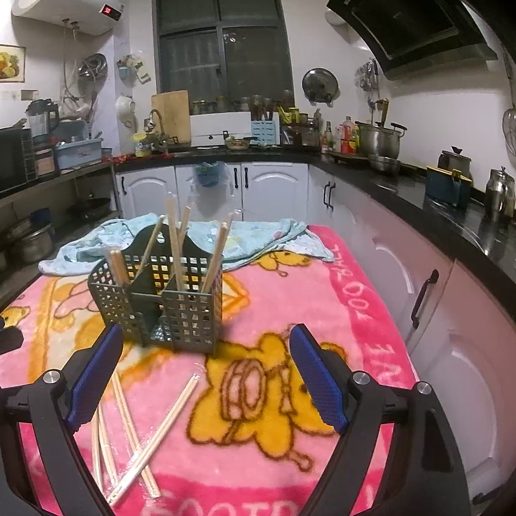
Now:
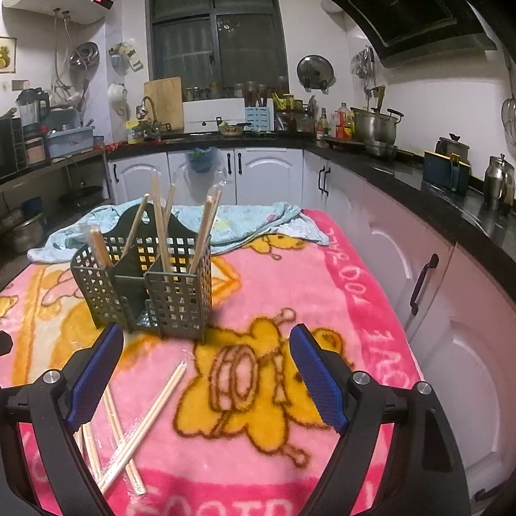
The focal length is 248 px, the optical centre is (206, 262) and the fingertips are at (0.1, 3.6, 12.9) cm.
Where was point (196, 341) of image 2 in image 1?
[207, 355]
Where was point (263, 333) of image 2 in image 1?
[271, 347]
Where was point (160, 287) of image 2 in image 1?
[175, 304]
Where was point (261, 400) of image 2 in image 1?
[268, 409]
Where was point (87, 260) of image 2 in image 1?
[102, 276]
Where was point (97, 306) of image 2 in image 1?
[112, 320]
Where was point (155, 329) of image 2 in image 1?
[168, 343]
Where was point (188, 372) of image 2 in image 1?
[200, 384]
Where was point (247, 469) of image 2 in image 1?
[255, 474]
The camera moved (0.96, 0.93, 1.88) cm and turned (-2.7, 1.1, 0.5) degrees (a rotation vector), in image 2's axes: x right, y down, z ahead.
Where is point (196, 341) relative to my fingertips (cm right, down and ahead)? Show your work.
In image 1: (207, 355)
Lens distortion: small
Corrected for the turn = (207, 355) rotated by (2.7, -1.1, -0.5) degrees = (203, 342)
Shift in x = 203 - 196 = 7 px, too small to triangulate
Depth ≈ 31.6 cm
Right of the camera ≈ -1.3 cm
Down from the camera ≈ 10.5 cm
Offset = (right, down, depth) - fingertips = (-1.3, 10.5, 31.6) - (0.1, 3.6, 12.9) = (-1.4, 6.9, 18.7) cm
If I closed now, would that point be between the fingertips? no
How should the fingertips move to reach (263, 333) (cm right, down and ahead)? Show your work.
In image 1: (271, 347)
Lens distortion: small
Corrected for the turn = (271, 347) rotated by (2.7, -1.1, -0.5) degrees = (266, 333)
Shift in x = 266 - 263 = 3 px, too small to triangulate
Depth ≈ 31.8 cm
Right of the camera ≈ 7.7 cm
Down from the camera ≈ 9.5 cm
Offset = (right, down, depth) - fingertips = (7.7, 9.5, 31.8) - (0.1, 3.6, 12.9) = (7.6, 5.9, 18.9) cm
If I closed now, would that point be between the fingertips? no
